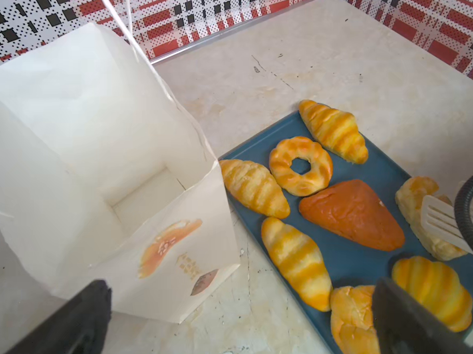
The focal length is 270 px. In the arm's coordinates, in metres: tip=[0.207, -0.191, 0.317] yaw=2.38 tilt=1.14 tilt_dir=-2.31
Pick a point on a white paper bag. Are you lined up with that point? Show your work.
White paper bag: at (84, 138)
Going straight down, the gripper lands at: (248, 350)
Error right in the picture ~ -0.200 m
Error up in the picture ~ 0.196 m
Picture right, in the arm's axes = (cos(yaw), sin(yaw)) = (cos(2.38), sin(2.38)) = (-0.724, 0.690)
Picture up, in the arm's axes = (-sin(yaw), cos(yaw)) = (-0.690, -0.724)
Move = error right * picture right + error up * picture up = -0.200 * (-0.724, 0.690) + 0.196 * (-0.690, -0.724) = (0.010, -0.280) m
Goal = tip + move = (0.207, -0.191) + (0.010, -0.280) = (0.217, -0.471) m
Distance to move = sqrt(0.010**2 + (-0.280)**2) = 0.280 m
Lined up (within 0.02 m)? 0.280 >= 0.02, so no
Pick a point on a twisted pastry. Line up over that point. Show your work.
Twisted pastry: at (412, 196)
Going straight down, the gripper lands at: (248, 350)
Error right in the picture ~ 0.246 m
Error up in the picture ~ 0.168 m
Picture right, in the arm's axes = (cos(yaw), sin(yaw)) = (cos(2.38), sin(2.38)) = (-0.724, 0.690)
Picture up, in the arm's axes = (-sin(yaw), cos(yaw)) = (-0.690, -0.724)
Move = error right * picture right + error up * picture up = 0.246 * (-0.724, 0.690) + 0.168 * (-0.690, -0.724) = (-0.294, 0.048) m
Goal = tip + move = (0.207, -0.191) + (-0.294, 0.048) = (-0.087, -0.143) m
Distance to move = sqrt((-0.294)**2 + 0.048**2) = 0.298 m
Lined up before the move (within 0.02 m)? 0.298 >= 0.02, so no
